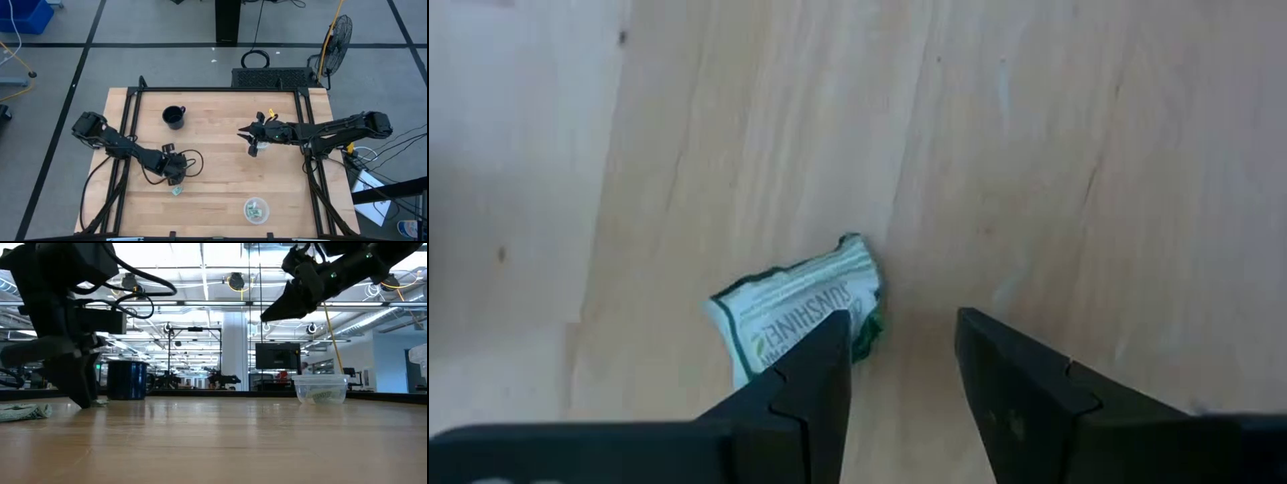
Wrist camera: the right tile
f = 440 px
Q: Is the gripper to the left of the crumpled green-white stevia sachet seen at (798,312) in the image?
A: no
